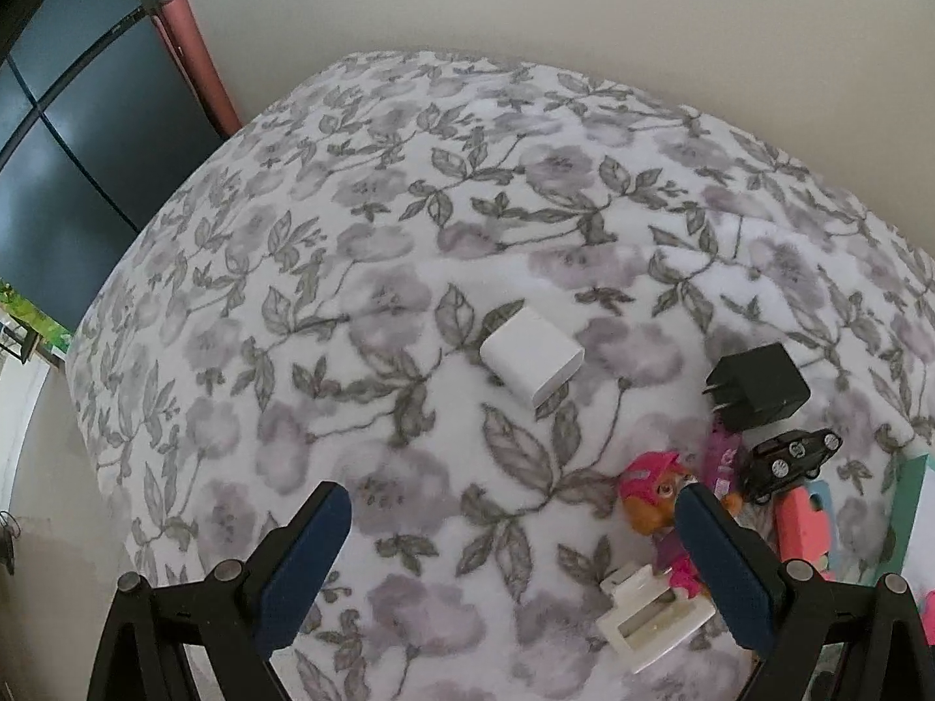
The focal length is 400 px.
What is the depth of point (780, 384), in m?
0.183
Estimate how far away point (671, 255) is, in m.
0.243
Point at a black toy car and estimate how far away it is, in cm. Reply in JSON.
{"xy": [792, 456], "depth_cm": 17.0}
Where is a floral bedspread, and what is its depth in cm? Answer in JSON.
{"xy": [292, 327], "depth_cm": 25.9}
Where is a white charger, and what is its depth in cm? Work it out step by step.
Pixel: (528, 353)
Edge pixels: (504, 382), (557, 328)
Size in the image = sqrt((557 - 504)^2 + (382 - 328)^2) = 76 px
True size: about 4.1 cm
Depth = focal length * true size / size in the image = 400 * 4.1 / 76 = 21.6 cm
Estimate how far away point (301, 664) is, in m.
0.170
